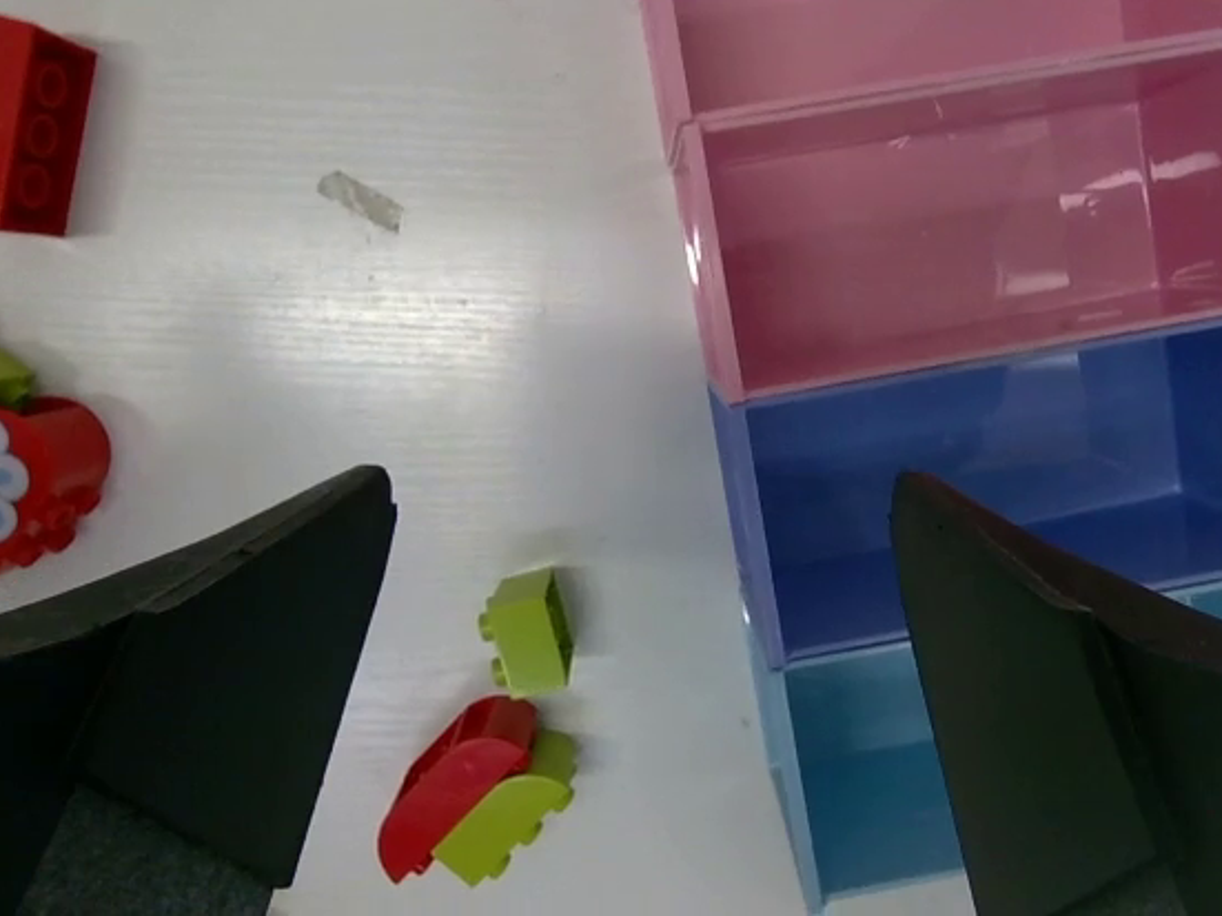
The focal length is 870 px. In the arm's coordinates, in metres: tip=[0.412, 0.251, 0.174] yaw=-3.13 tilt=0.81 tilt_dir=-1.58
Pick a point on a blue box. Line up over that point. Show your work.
Blue box: pixel (1163, 455)
Going straight down, the gripper lands at: (650, 405)
Offset right in the picture ≈ 0.185 m
Offset up in the picture ≈ -0.018 m
Picture right, in the arm's axes = (cos(yaw), sin(yaw)) = (cos(-3.13), sin(-3.13)) = (-1.000, -0.012)
Picture up, in the arm's axes = (-sin(yaw), cos(yaw)) = (0.012, -1.000)
Move = offset right × picture right + offset up × picture up = 0.185 × (-1.000, -0.012) + (-0.018) × (0.012, -1.000) = (-0.185, 0.016) m
Target = tip + move = (0.412, 0.251) + (-0.185, 0.016) = (0.227, 0.267) m
Distance to move = √((-0.185)² + 0.016²) = 0.186 m
Lined up to begin with (within 0.02 m)? 0.186 ≥ 0.02, so no
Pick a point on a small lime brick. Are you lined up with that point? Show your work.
Small lime brick: pixel (526, 617)
Going straight down, the gripper lands at: (650, 405)
Offset right in the picture ≈ -0.040 m
Offset up in the picture ≈ -0.066 m
Picture right, in the arm's axes = (cos(yaw), sin(yaw)) = (cos(-3.13), sin(-3.13)) = (-1.000, -0.012)
Picture up, in the arm's axes = (-sin(yaw), cos(yaw)) = (0.012, -1.000)
Move = offset right × picture right + offset up × picture up = -0.040 × (-1.000, -0.012) + (-0.066) × (0.012, -1.000) = (0.039, 0.066) m
Target = tip + move = (0.412, 0.251) + (0.039, 0.066) = (0.451, 0.317) m
Distance to move = √(0.039² + 0.066²) = 0.077 m
Lined up (within 0.02 m)? 0.077 ≥ 0.02, so no
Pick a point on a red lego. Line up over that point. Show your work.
Red lego: pixel (18, 89)
Going straight down, the gripper lands at: (650, 405)
Offset right in the picture ≈ -0.189 m
Offset up in the picture ≈ 0.097 m
Picture right, in the arm's axes = (cos(yaw), sin(yaw)) = (cos(-3.13), sin(-3.13)) = (-1.000, -0.012)
Picture up, in the arm's axes = (-sin(yaw), cos(yaw)) = (0.012, -1.000)
Move = offset right × picture right + offset up × picture up = -0.189 × (-1.000, -0.012) + 0.097 × (0.012, -1.000) = (0.190, -0.095) m
Target = tip + move = (0.412, 0.251) + (0.190, -0.095) = (0.602, 0.156) m
Distance to move = √(0.190² + (-0.095)²) = 0.212 m
Lined up to begin with (within 0.02 m)? 0.212 ≥ 0.02, so no
